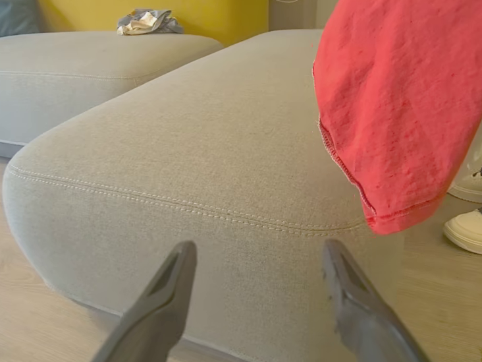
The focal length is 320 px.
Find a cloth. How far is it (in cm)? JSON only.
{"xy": [146, 20], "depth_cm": 105.3}
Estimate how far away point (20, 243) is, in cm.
48.4
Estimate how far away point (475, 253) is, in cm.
75.6
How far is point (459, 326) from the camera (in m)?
0.602
